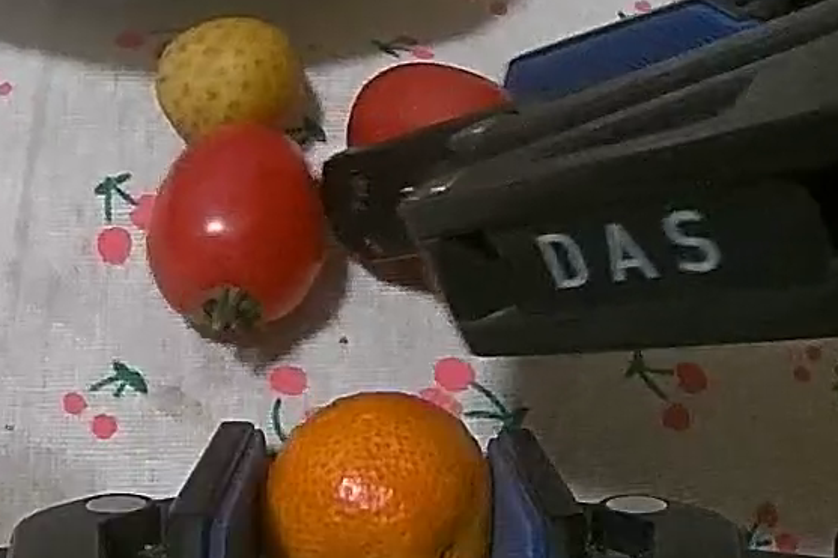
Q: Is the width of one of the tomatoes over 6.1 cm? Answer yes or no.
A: no
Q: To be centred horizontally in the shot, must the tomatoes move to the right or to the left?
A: right
